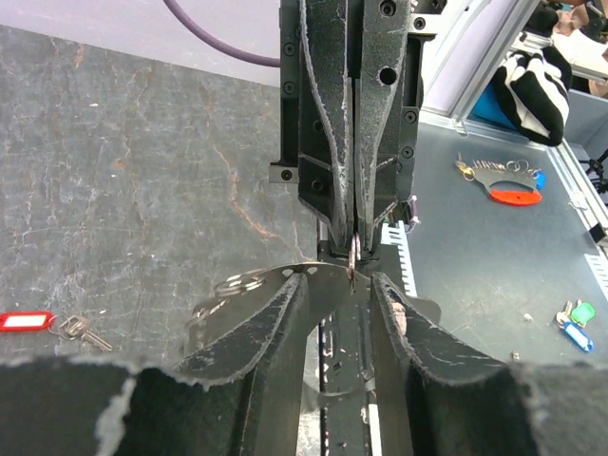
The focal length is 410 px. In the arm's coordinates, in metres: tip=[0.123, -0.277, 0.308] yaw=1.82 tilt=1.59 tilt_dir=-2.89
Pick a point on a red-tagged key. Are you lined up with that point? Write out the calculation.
Red-tagged key: pixel (9, 322)
Spot straight below the gripper: below the picture
Error right in the picture ≈ -0.242 m
Error up in the picture ≈ 0.097 m
Picture right, in the arm's axes = (cos(yaw), sin(yaw)) = (cos(1.82), sin(1.82)) = (-0.247, 0.969)
Picture up, in the arm's axes = (-sin(yaw), cos(yaw)) = (-0.969, -0.247)
Move = error right × picture right + error up × picture up = -0.242 × (-0.247, 0.969) + 0.097 × (-0.969, -0.247) = (-0.034, -0.258) m
New position = tip + move = (0.123, -0.277) + (-0.034, -0.258) = (0.089, -0.535) m
Length of the move = √((-0.034)² + (-0.258)²) = 0.260 m
Lined up (within 0.02 m)? 0.260 ≥ 0.02, so no
